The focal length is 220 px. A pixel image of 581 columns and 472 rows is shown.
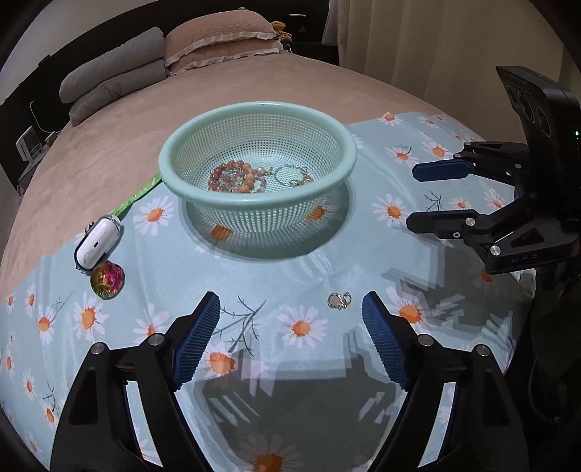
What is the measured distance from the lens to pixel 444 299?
189 mm

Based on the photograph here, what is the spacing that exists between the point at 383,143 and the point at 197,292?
363 millimetres

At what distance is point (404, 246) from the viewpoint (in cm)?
23.2

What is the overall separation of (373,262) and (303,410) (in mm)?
157

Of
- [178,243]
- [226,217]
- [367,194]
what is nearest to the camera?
[226,217]

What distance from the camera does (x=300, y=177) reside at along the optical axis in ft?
0.950

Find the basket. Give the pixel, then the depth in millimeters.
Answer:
[165,159], 186 millimeters

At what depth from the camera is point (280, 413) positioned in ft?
0.441

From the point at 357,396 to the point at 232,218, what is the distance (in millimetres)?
188

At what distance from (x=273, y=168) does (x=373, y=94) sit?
476mm

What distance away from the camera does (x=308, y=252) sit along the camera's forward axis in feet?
0.741

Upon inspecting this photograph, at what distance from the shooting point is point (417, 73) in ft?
2.921

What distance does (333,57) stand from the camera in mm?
1302

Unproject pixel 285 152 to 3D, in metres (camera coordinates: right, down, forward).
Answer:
(-0.007, -0.124, 0.315)

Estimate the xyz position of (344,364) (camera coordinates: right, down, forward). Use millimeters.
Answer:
(44, 106, 160)

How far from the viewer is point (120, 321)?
0.170 meters

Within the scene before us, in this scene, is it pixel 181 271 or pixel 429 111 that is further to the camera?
pixel 429 111

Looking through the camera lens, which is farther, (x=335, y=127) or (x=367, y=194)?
(x=367, y=194)

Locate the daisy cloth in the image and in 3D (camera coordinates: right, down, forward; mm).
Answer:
(275, 275), at (-14, 37, 209)
